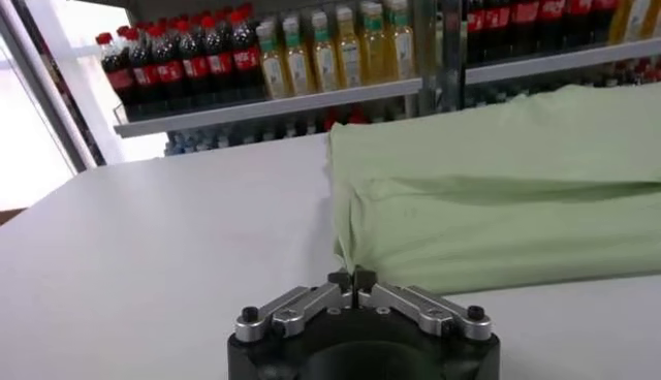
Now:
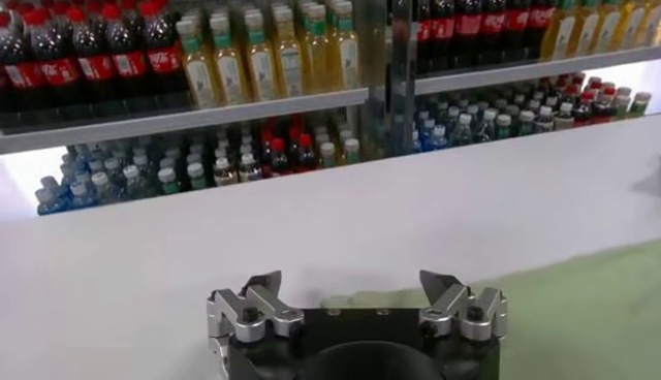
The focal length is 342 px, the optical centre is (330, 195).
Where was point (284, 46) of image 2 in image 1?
[345, 43]
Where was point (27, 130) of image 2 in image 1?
[144, 118]
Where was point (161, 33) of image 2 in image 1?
[244, 37]
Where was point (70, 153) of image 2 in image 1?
[171, 141]
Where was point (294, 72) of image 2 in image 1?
[353, 65]
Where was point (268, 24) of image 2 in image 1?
[331, 24]
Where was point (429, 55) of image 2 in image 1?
[482, 45]
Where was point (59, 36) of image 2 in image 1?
[170, 44]
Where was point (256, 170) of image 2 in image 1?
hidden
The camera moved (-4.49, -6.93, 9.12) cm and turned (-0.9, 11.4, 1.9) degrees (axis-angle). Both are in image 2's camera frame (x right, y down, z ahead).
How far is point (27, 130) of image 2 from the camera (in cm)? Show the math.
In image 1: (144, 118)
Lens distortion: small
With the camera's turn undone = (144, 118) rotated by (0.9, -11.4, -1.9) degrees = (40, 109)
Disparity in y = 109 - 130 = -21 px
Pixels from centre = 109 - 195 = -86 px
Depth = (focal length * move down - pixels from centre * move ahead) / disparity = (342 * (-6.93) - (-86) * 9.12) / (-21) = (-2370.06 - (-784.32)) / (-21) = -1585.74 / (-21) = 75.5 cm
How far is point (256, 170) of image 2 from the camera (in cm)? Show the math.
In image 1: hidden, so can't triangulate
Depth ≈ 91.7 cm
